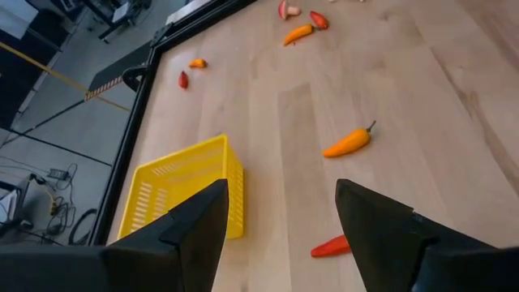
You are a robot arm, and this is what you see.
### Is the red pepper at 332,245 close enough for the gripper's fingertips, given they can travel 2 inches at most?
no

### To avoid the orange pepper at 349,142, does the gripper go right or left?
left

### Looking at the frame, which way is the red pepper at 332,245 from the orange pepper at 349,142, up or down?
down

